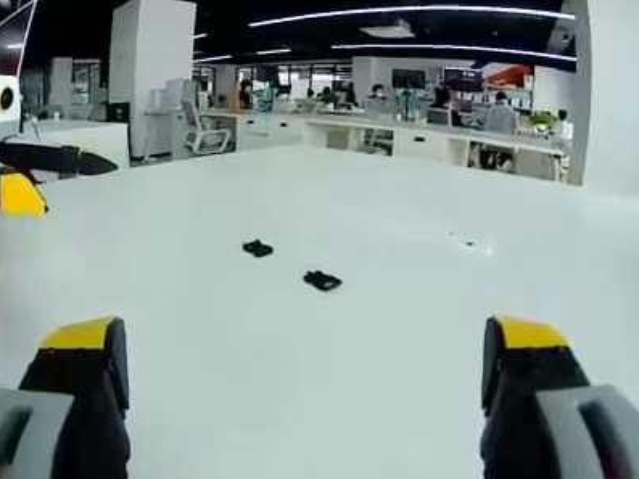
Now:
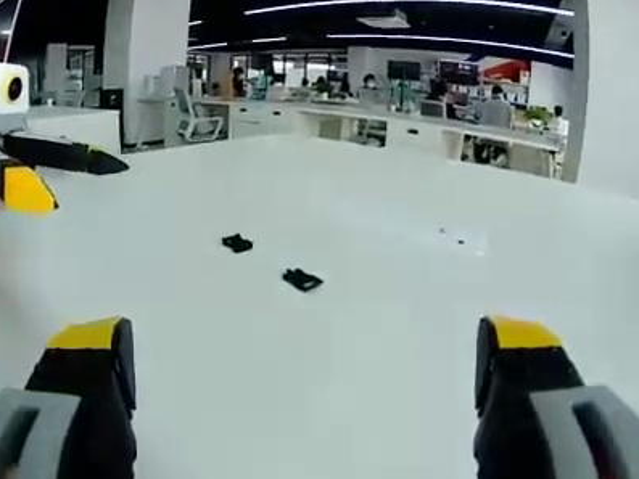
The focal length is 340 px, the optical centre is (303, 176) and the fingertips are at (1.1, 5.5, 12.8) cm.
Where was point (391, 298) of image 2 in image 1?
[405, 296]
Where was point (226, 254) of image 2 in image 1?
[245, 259]
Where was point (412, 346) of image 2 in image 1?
[426, 340]
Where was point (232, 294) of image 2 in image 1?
[249, 296]
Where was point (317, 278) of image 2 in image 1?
[336, 279]
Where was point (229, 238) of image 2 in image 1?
[249, 244]
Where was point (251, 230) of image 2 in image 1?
[270, 235]
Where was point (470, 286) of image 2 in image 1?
[479, 286]
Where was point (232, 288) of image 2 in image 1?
[249, 290]
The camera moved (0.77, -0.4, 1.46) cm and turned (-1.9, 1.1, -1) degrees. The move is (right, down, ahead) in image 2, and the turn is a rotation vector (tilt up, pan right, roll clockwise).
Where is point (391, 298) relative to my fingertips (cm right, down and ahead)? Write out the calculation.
Same point in image 1: (405, 296)
Lens distortion: too large to triangulate
Depth by eye ~ 25.0 cm
Right of the camera ~ 7.0 cm
Down from the camera ~ 9.6 cm
Offset = (right, down, depth) - fingertips = (7.0, 9.6, 25.0) - (1.1, 5.5, 12.8) = (5.9, 4.1, 12.2) cm
Between the fingers? no
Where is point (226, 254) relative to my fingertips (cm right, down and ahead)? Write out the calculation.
Same point in image 1: (245, 259)
Lens distortion: too large to triangulate
Depth by eye ~ 30.8 cm
Right of the camera ~ -7.2 cm
Down from the camera ~ 7.4 cm
Offset = (right, down, depth) - fingertips = (-7.2, 7.4, 30.8) - (1.1, 5.5, 12.8) = (-8.3, 1.9, 18.0) cm
Between the fingers? no
